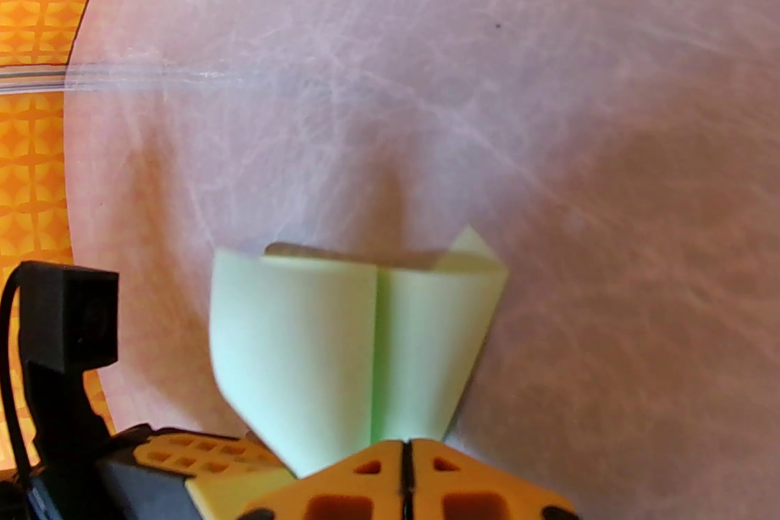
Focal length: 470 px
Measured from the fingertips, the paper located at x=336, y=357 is 3 cm away.
